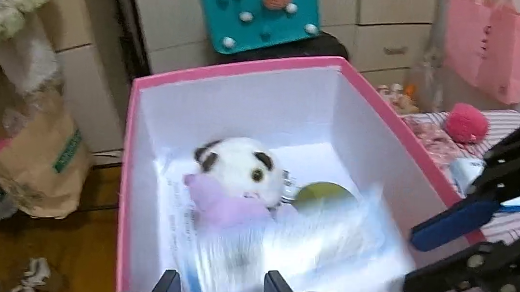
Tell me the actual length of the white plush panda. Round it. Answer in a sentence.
That's around 0.08 metres.
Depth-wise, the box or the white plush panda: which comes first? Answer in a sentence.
It's the white plush panda.
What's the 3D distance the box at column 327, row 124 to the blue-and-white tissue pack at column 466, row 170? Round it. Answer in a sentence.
My estimate is 0.18 metres.
